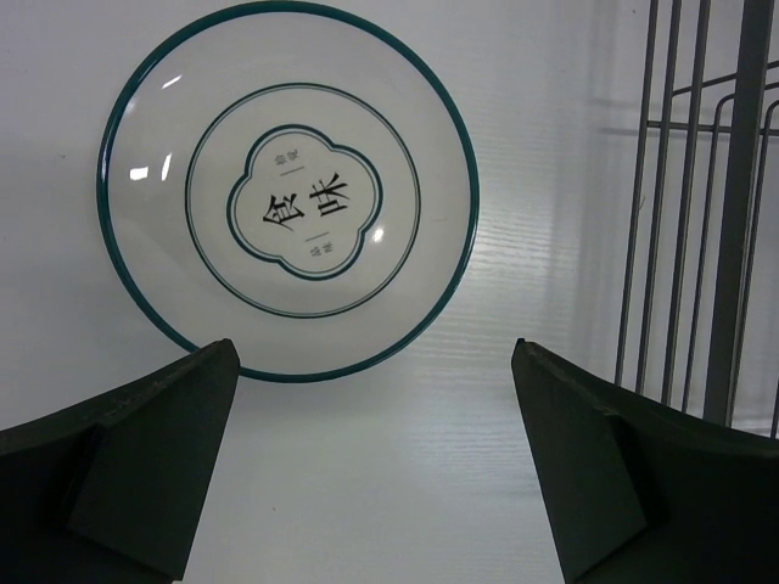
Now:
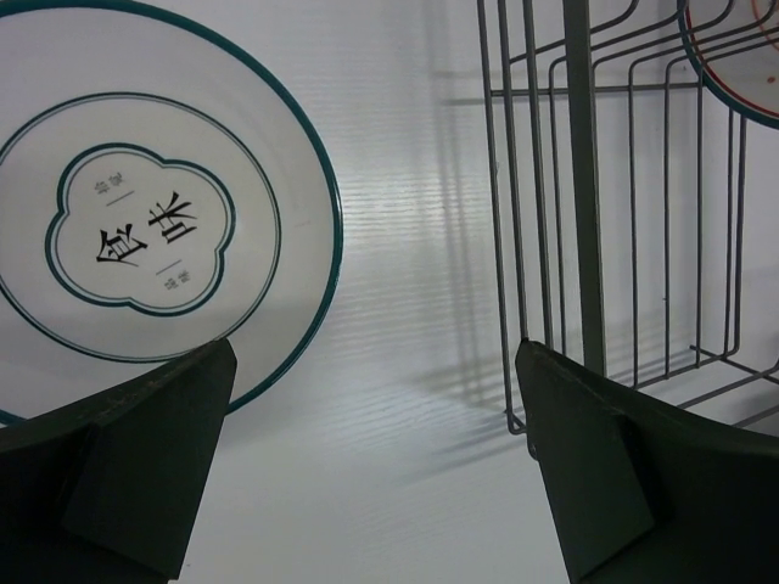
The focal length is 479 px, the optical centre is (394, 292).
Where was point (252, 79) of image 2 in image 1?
[421, 85]
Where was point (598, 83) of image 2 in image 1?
[772, 126]
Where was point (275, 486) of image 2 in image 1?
[363, 459]
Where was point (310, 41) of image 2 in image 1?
[479, 58]
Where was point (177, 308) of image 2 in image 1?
[316, 274]
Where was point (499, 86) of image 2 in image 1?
[657, 118]
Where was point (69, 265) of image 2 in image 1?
[242, 220]
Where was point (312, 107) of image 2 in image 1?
[468, 117]
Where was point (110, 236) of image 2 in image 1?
[277, 201]
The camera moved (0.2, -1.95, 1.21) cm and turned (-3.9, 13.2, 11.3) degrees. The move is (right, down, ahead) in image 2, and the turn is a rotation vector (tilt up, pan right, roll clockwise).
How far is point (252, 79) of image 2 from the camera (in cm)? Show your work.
In image 1: (421, 85)
Lens distortion: small
Corrected for the turn = (421, 85) rotated by (3.9, -13.2, -11.3) degrees = (262, 49)
Disparity in y = 49 − 79 = -30 px
Pixels from centre = 49 − 292 = -243 px
Depth = (focal length × move down − pixels from centre × move ahead) ÷ disparity = (479 × (-1.95) − (-243) × 1.21) ÷ (-30) = (-934.05 − (-294.03)) ÷ (-30) = -640.02 ÷ (-30) = 21.3 cm
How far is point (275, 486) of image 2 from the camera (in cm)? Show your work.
In image 1: (363, 459)
Lens distortion: small
Corrected for the turn = (363, 459) rotated by (3.9, -13.2, -11.3) degrees = (282, 442)
Disparity in y = 442 − 486 = -44 px
Pixels from centre = 442 − 292 = 150 px
Depth = (focal length × move down − pixels from centre × move ahead) ÷ disparity = (479 × (-1.95) − 150 × 1.21) ÷ (-44) = (-934.05 − 181.5) ÷ (-44) = -1115.55 ÷ (-44) = 25.4 cm
